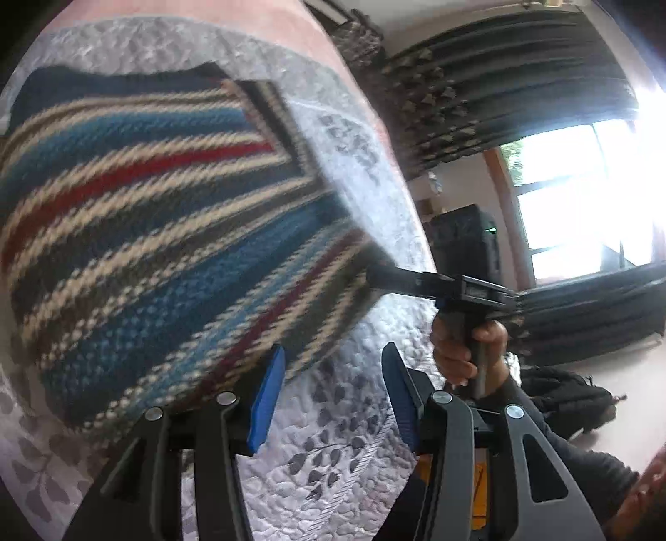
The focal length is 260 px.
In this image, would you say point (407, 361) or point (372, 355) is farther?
point (407, 361)

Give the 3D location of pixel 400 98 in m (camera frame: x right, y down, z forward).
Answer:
(0.573, -1.590, 1.724)

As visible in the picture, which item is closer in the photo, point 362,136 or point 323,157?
point 323,157

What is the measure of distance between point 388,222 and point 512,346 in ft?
7.16

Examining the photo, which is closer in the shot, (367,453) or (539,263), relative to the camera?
(367,453)

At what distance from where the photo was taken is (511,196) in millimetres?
1650

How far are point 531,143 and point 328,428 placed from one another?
238.9 centimetres

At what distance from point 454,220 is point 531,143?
217.7cm

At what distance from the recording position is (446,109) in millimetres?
1570

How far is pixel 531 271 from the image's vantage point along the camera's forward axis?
174.1 centimetres

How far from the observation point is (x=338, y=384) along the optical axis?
243 mm

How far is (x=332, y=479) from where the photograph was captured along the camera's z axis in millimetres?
207

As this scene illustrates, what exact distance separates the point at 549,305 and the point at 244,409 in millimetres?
2364

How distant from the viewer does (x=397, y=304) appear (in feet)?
1.23

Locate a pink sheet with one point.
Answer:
[329, 45]

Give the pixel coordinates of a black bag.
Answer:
(570, 395)

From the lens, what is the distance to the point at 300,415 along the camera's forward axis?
0.652 feet

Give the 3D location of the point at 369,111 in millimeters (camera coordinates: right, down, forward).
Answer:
(88, -427, 525)

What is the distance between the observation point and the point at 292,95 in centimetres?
28.2

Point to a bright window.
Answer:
[582, 199]

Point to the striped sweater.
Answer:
[166, 249]
